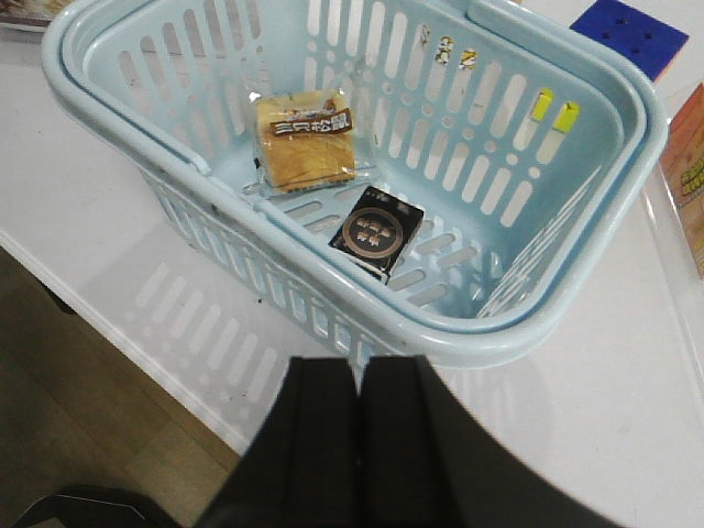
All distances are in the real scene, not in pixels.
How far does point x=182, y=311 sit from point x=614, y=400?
about 33.4 centimetres
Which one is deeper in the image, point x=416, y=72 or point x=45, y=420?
point x=45, y=420
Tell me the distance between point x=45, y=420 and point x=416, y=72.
about 113.2 centimetres
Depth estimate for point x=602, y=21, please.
about 49.8 centimetres
